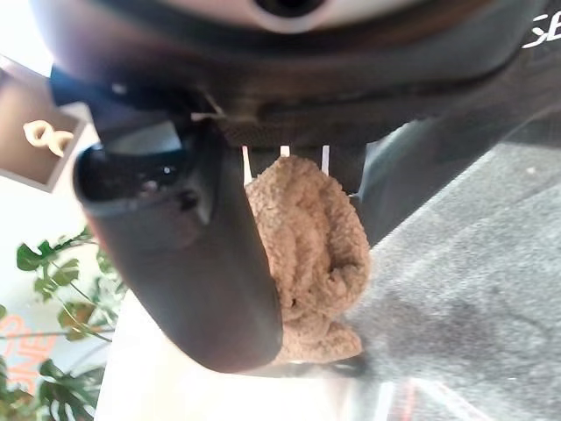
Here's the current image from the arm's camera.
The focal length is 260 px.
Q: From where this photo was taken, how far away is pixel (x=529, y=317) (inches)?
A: 14.4 in.
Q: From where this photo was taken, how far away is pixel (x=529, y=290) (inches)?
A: 14.8 in.
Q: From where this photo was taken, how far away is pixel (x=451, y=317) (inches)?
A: 17.6 in.
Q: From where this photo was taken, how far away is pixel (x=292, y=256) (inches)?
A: 3.5 in.
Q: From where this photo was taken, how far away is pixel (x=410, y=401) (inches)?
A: 17.6 in.
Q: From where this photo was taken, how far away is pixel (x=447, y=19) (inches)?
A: 1.5 in.
